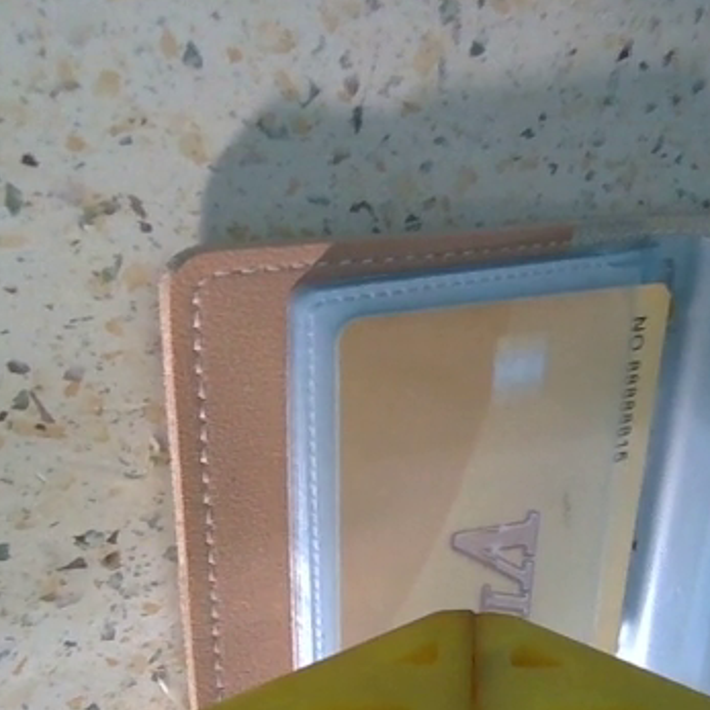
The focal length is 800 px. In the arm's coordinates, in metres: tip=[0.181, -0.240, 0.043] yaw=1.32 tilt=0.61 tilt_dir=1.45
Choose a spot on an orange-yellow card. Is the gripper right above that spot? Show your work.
Orange-yellow card: at (483, 469)
Spot straight below the gripper: (377, 554)
Offset right in the picture ≈ 0.017 m
Offset up in the picture ≈ 0.009 m
Picture right, in the arm's axes = (cos(yaw), sin(yaw)) = (cos(1.32), sin(1.32)) = (0.248, 0.969)
Picture up, in the arm's axes = (-sin(yaw), cos(yaw)) = (-0.969, 0.248)
Move = offset right × picture right + offset up × picture up = 0.017 × (0.248, 0.969) + 0.009 × (-0.969, 0.248) = (-0.005, 0.019) m
Target = tip + move = (0.181, -0.240) + (-0.005, 0.019) = (0.176, -0.221) m
Length of the move = √((-0.005)² + 0.019²) = 0.01965 m
Lined up (within 0.02 m)? 0.01965 < 0.02, so yes
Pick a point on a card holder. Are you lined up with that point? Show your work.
Card holder: at (228, 469)
Spot straight below the gripper: (377, 554)
Offset right in the picture ≈ -0.018 m
Offset up in the picture ≈ 0.016 m
Picture right, in the arm's axes = (cos(yaw), sin(yaw)) = (cos(1.32), sin(1.32)) = (0.248, 0.969)
Picture up, in the arm's axes = (-sin(yaw), cos(yaw)) = (-0.969, 0.248)
Move = offset right × picture right + offset up × picture up = -0.018 × (0.248, 0.969) + 0.016 × (-0.969, 0.248) = (-0.020, -0.013) m
Target = tip + move = (0.181, -0.240) + (-0.020, -0.013) = (0.161, -0.253) m
Length of the move = √((-0.020)² + (-0.013)²) = 0.024 m
Lined up (within 0.02 m)? 0.024 ≥ 0.02, so no
